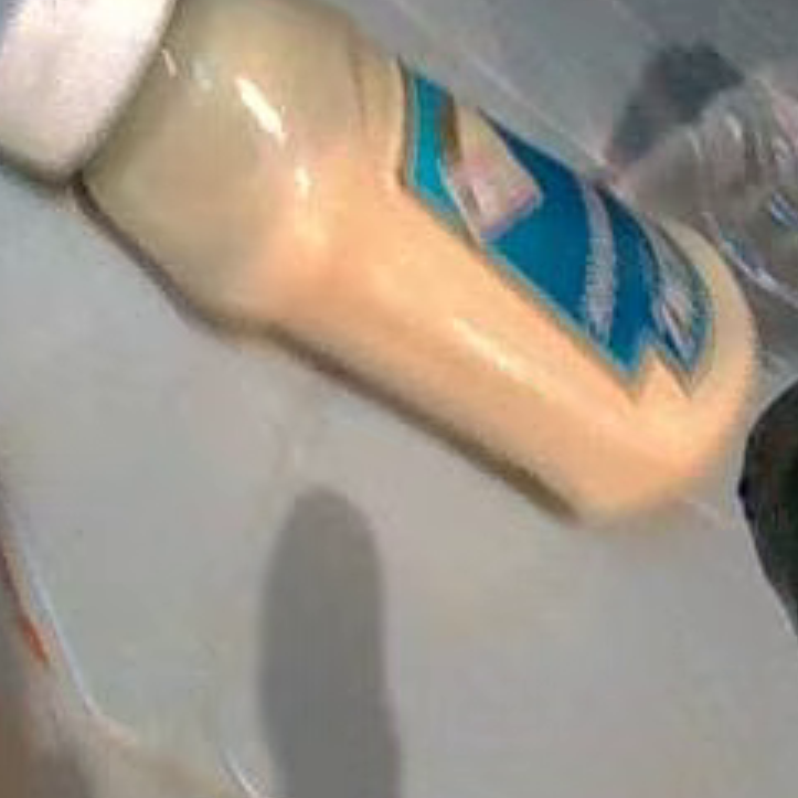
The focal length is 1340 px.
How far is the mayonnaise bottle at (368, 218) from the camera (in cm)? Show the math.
True size: about 4.5 cm
Endpoints: (299, 347), (439, 87)
Apparent size = sqrt((439 - 299)^2 + (347 - 87)^2) = 295 px
Depth = focal length * true size / apparent size = 1340 * 4.5 / 295 = 20.4 cm
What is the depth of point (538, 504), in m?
0.242
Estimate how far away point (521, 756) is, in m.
0.203
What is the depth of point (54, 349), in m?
0.191
